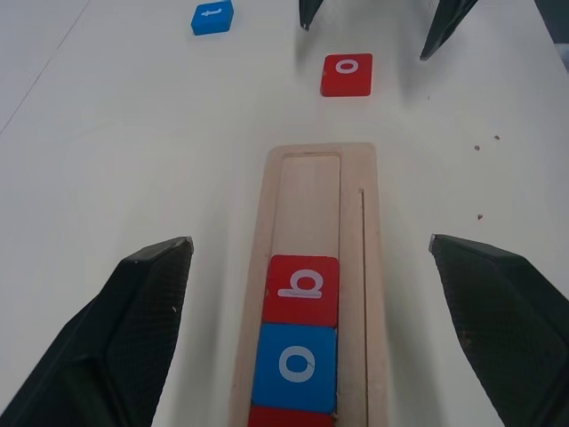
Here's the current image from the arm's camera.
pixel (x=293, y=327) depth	115 millimeters
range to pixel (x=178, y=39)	290 millimeters
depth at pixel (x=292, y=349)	112 millimeters
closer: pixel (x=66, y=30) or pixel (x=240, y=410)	pixel (x=240, y=410)
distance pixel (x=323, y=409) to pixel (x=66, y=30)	402 millimeters
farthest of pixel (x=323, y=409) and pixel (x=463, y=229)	pixel (x=463, y=229)
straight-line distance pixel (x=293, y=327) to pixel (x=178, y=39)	269 millimeters
